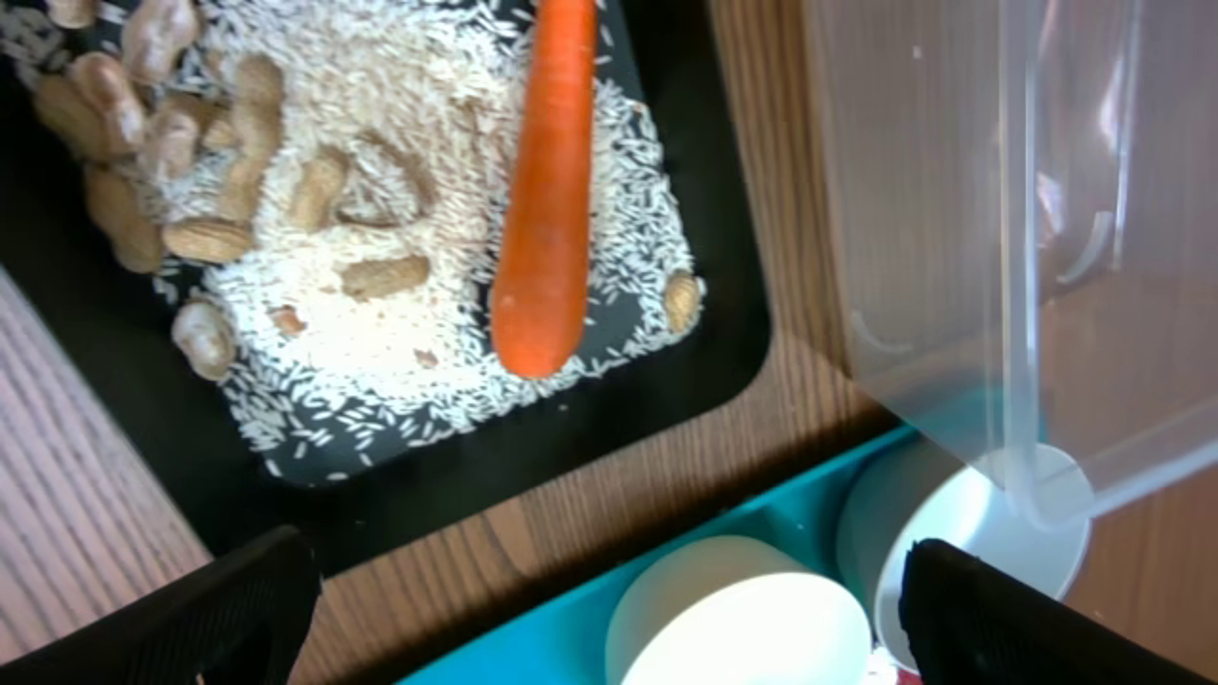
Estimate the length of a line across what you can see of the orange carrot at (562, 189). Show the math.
Real size ≈ 2.4 cm
Opposite edges: (511, 186), (591, 191)
Apparent size = sqrt((591 - 511)^2 + (191 - 186)^2) = 80 px
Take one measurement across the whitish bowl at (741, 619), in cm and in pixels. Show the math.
Real size ≈ 10.2 cm
Opposite edges: (615, 609), (863, 609)
Apparent size = 863 - 615 = 248 px
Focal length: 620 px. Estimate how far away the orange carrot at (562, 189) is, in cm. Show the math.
Distance = focal length * real size / apparent size = 620 * 2.4 / 80 = 18.6 cm
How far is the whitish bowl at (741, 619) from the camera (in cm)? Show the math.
Distance = focal length * real size / apparent size = 620 * 10.2 / 248 = 25.5 cm
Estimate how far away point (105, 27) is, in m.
0.161
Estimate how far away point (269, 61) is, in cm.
17.1
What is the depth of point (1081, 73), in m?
0.264
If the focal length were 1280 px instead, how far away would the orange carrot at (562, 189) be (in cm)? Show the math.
Distance = focal length * real size / apparent size = 1280 * 2.4 / 80 = 38.4 cm
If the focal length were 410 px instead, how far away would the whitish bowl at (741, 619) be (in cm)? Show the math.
Distance = focal length * real size / apparent size = 410 * 10.2 / 248 = 16.9 cm
